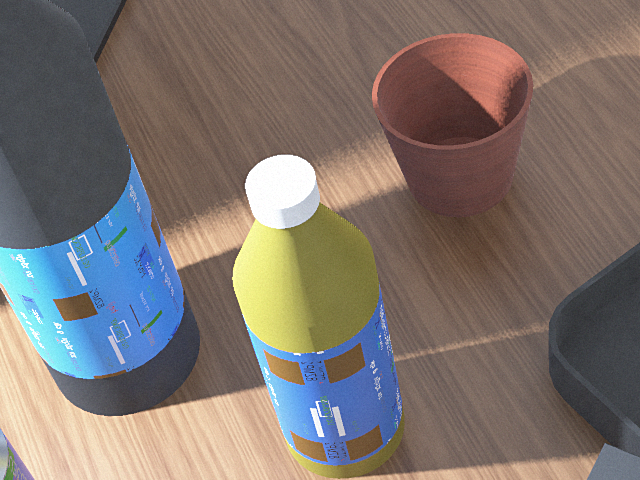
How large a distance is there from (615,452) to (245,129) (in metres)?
0.352

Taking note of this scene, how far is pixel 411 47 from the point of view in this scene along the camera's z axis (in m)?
0.775

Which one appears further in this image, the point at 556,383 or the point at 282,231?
the point at 556,383

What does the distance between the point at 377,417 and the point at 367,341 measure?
6.5cm

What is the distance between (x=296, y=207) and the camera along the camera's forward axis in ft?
1.796

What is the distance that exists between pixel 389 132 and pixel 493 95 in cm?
8.8

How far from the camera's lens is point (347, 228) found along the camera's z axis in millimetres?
590

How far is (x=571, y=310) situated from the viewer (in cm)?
71.0

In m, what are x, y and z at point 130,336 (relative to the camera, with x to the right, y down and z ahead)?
(-0.099, 0.051, 0.687)

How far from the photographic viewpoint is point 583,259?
0.757m

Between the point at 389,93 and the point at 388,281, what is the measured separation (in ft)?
0.364

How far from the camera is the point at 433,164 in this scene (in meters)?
0.739

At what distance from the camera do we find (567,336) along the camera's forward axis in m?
0.723

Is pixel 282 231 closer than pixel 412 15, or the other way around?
pixel 282 231

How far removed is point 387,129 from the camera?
0.738 meters

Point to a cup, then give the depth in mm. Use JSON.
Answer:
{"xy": [455, 110], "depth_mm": 810}

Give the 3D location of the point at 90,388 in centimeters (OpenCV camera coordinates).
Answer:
(-12.5, 8.1, 71.7)

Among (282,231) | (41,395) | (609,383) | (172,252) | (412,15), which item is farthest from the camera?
(412,15)
